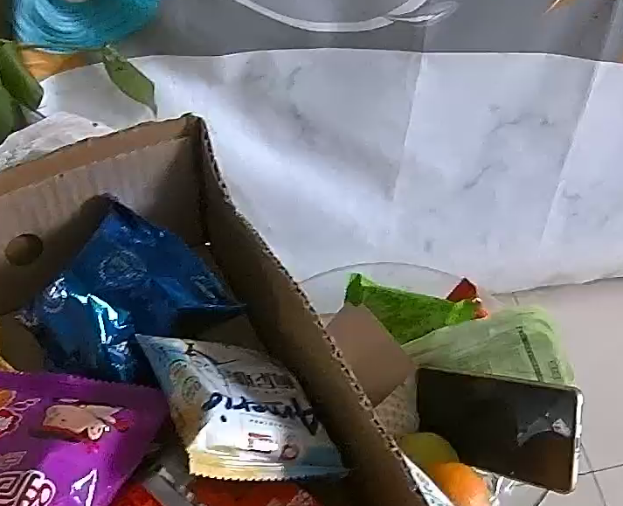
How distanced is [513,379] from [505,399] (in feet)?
0.052

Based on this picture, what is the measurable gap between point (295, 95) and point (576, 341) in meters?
0.423

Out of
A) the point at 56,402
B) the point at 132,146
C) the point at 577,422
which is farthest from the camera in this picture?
the point at 577,422

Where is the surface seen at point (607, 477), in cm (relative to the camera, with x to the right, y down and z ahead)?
(30.4, 20.8, 57.7)

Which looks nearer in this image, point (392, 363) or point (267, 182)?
point (392, 363)

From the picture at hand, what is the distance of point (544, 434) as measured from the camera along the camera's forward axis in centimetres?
42.1

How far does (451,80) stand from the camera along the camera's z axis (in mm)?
528

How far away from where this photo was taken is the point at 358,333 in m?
0.497

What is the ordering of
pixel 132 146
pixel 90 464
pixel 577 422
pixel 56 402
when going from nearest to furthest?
pixel 90 464 → pixel 56 402 → pixel 132 146 → pixel 577 422

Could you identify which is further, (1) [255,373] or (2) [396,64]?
(2) [396,64]

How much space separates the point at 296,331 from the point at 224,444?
0.065 m

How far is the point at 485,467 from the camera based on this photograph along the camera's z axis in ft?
1.503

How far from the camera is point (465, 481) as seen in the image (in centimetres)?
39.4

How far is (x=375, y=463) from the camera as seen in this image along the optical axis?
212 millimetres

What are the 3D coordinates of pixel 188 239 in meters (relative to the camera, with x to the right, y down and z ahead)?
(-0.064, -0.008, 0.337)

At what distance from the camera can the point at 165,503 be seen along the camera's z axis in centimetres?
21.2

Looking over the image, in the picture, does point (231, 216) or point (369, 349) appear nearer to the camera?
point (231, 216)

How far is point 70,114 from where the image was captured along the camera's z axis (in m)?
0.469

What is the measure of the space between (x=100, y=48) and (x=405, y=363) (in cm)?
33.1

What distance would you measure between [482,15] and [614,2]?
5.11 inches

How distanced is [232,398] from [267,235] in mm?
388

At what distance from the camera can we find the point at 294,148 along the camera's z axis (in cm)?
54.7

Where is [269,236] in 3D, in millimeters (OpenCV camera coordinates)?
(-38, -16, 603)
